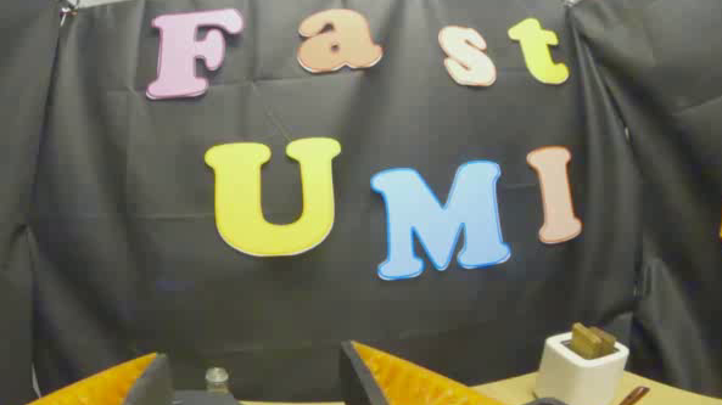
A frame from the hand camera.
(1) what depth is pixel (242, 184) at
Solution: I'd estimate 39.3 in.
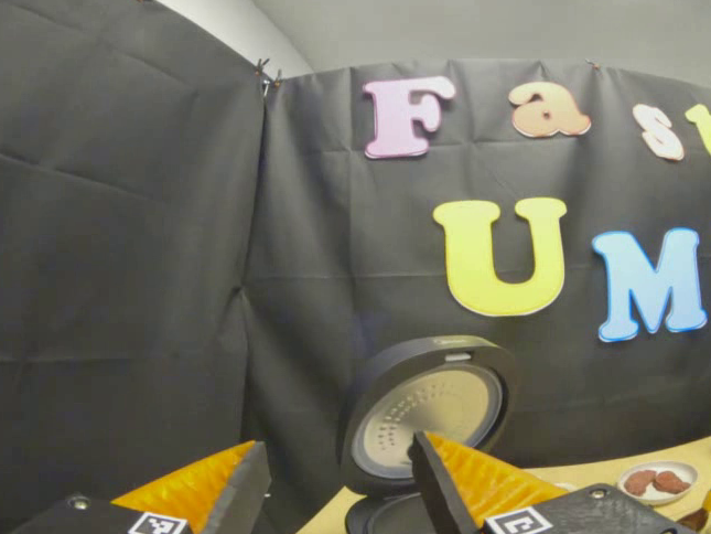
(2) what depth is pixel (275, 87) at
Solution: I'd estimate 49.5 in.
